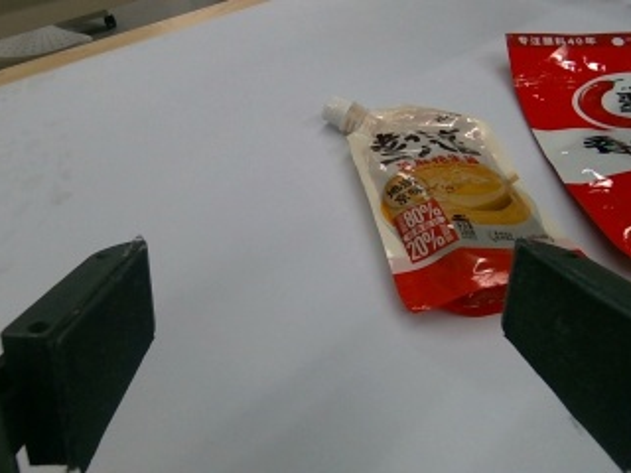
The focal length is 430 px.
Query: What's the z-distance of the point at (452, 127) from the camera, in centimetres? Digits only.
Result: 27.5
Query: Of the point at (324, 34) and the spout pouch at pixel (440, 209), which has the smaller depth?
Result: spout pouch at pixel (440, 209)
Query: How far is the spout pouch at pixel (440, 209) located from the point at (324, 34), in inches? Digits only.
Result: 10.2
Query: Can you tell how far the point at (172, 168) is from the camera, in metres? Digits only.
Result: 0.265
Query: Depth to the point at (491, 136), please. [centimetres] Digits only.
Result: 27.3
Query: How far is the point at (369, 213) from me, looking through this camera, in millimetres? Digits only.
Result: 237
